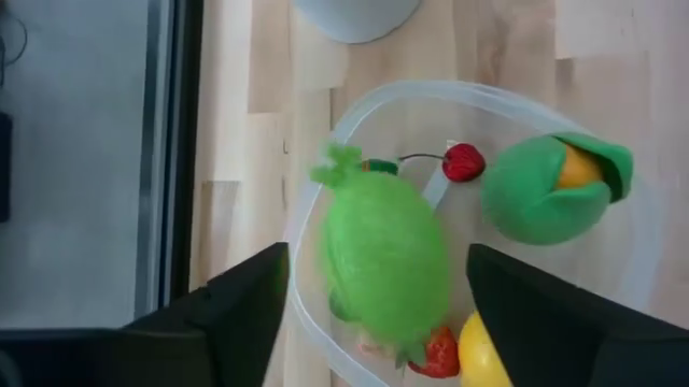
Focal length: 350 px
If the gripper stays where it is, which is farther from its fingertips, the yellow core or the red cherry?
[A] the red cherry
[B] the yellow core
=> [A] the red cherry
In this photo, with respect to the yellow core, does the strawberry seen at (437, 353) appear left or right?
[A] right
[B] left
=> [B] left
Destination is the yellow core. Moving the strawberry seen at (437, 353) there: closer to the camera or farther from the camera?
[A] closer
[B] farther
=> [A] closer
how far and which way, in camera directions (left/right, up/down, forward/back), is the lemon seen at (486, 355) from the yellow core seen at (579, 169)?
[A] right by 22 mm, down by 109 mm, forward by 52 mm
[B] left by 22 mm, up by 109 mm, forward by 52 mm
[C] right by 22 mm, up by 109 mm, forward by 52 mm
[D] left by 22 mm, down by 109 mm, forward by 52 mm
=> [D] left by 22 mm, down by 109 mm, forward by 52 mm
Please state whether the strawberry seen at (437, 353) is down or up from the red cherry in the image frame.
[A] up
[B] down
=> [B] down
